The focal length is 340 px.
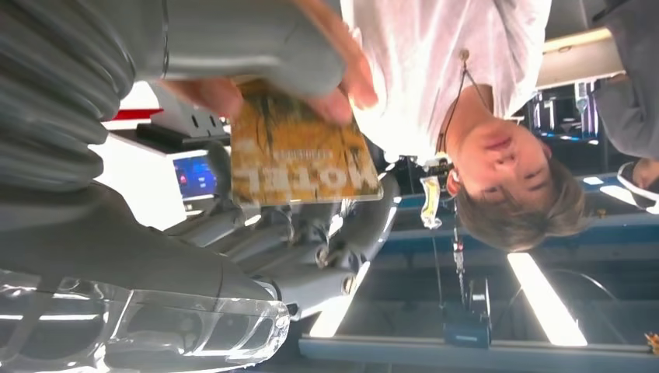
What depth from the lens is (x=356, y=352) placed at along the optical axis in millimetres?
2191

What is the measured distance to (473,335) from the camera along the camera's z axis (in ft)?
5.71

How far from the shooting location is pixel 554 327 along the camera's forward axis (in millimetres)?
1864

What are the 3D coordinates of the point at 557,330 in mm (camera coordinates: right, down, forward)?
(1275, 777, 1842)

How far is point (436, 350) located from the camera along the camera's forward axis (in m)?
1.94

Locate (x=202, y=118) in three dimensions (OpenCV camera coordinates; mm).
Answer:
(-497, -286, 1316)

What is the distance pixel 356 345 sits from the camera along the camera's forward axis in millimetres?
2189

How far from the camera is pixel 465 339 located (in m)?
1.77

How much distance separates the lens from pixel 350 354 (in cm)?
221.2

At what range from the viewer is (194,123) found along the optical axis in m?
1.30

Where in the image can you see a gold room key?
[303, 155]
